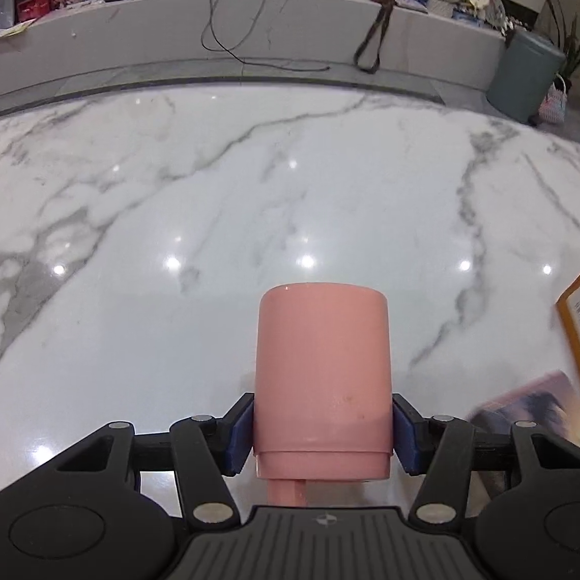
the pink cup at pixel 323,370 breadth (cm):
5
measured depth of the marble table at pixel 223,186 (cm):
28
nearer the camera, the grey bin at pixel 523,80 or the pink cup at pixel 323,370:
pink cup
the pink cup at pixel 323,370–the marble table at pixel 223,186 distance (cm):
21
